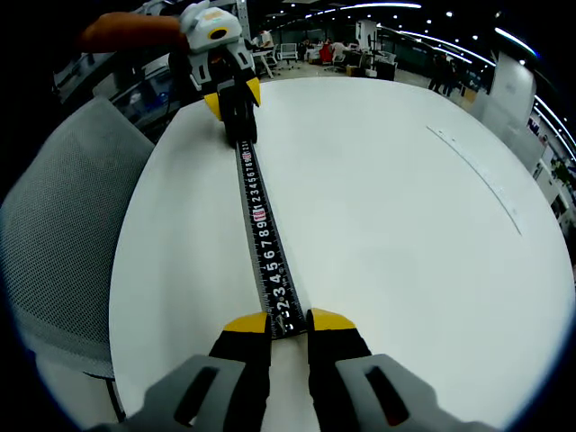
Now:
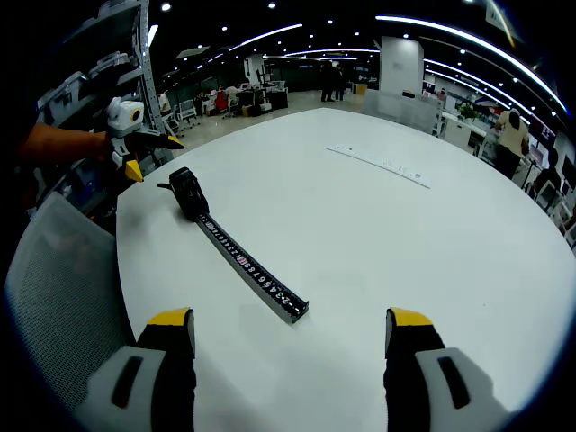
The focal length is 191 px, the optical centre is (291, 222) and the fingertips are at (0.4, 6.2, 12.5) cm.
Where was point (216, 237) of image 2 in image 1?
[245, 172]
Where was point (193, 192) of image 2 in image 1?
[239, 110]
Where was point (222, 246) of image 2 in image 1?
[245, 186]
